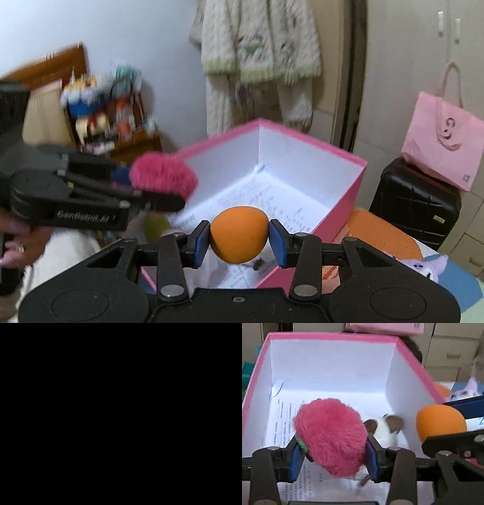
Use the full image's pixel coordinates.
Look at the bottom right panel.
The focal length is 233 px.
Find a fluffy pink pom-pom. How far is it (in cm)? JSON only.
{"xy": [331, 436], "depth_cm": 12.0}
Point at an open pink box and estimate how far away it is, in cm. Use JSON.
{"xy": [254, 384], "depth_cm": 24.2}
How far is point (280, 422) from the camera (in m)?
0.33
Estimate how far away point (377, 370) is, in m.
0.38
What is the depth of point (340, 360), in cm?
36.5
